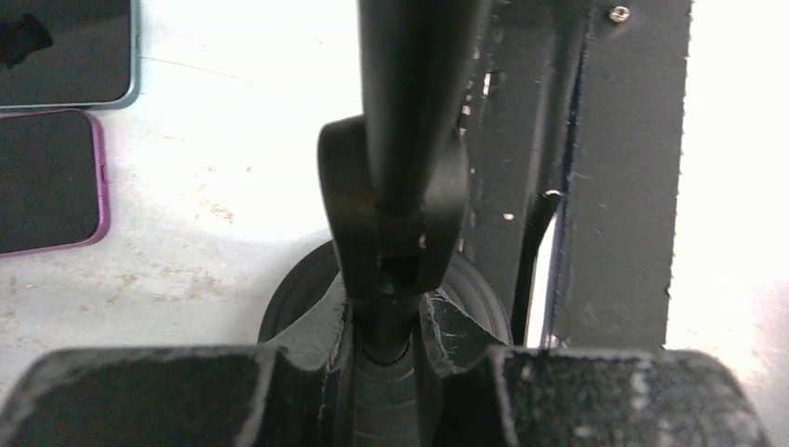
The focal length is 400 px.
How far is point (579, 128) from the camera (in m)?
0.212
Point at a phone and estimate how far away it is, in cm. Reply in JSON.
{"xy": [53, 182], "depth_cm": 20.0}
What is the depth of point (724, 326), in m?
0.203
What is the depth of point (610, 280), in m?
0.203
